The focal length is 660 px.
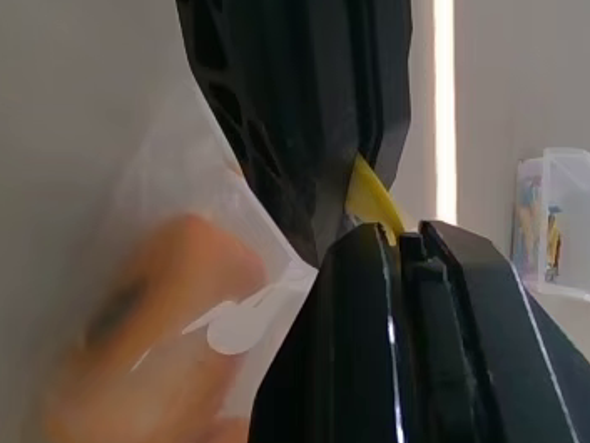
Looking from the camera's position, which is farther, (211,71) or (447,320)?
(211,71)

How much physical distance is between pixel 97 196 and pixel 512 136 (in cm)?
34.5

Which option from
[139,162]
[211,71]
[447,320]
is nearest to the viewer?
[447,320]

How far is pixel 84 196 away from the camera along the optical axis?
0.210 meters

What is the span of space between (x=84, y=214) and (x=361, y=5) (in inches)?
5.60

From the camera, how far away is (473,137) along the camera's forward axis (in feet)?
1.396

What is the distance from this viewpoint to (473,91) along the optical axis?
427 millimetres

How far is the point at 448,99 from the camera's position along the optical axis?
15.74 inches

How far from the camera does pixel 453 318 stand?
69 mm

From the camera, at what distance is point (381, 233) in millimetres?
89

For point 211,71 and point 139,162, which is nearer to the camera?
point 211,71

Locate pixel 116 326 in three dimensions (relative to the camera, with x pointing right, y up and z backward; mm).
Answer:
(-56, -33, -214)

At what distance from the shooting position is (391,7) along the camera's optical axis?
94 mm

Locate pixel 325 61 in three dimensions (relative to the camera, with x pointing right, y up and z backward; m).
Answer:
(0.004, 0.023, -0.094)

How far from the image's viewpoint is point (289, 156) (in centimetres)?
10.2

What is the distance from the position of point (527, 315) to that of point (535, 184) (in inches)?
16.50

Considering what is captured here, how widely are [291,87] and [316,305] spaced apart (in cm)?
3.6

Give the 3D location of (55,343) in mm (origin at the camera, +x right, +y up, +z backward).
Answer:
(-70, -36, -201)

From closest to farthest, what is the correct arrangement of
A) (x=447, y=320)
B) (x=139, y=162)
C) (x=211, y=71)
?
(x=447, y=320), (x=211, y=71), (x=139, y=162)

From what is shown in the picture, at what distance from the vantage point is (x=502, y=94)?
1.514 feet

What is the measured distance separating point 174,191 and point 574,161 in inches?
13.92

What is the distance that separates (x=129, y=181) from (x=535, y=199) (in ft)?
1.061
